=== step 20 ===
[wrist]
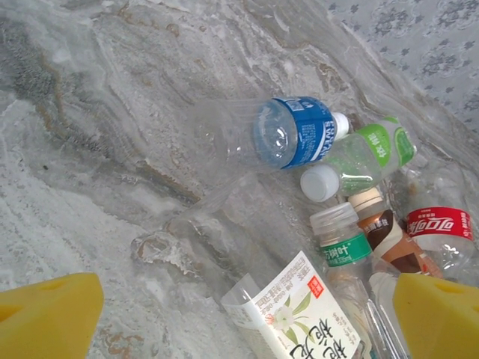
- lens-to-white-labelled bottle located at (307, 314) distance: 19.7 centimeters
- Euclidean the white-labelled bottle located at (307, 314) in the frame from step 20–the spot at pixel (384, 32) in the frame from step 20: 46.6 centimeters
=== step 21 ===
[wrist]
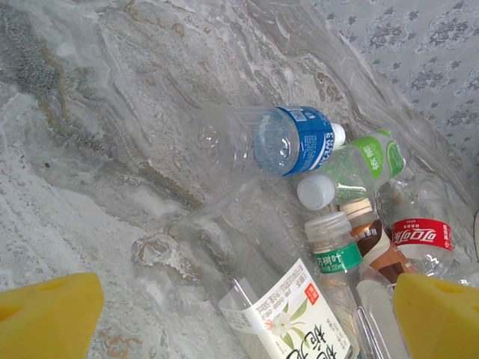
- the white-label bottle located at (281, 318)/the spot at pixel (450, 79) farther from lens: the spot at pixel (450, 79)
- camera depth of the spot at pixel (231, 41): 32.3 centimeters
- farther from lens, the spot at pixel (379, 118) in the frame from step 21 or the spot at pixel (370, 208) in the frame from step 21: the spot at pixel (379, 118) in the frame from step 21
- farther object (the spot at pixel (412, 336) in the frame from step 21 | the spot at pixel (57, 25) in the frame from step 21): the spot at pixel (57, 25) in the frame from step 21
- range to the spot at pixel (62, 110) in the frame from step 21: 20.9 centimeters
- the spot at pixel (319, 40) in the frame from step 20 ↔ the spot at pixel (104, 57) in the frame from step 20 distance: 28.9 centimeters
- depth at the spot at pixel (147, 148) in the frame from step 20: 23.7 centimeters
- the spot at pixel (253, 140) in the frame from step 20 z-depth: 21.4 centimeters
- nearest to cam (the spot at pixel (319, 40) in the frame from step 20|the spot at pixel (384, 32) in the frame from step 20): the spot at pixel (319, 40) in the frame from step 20
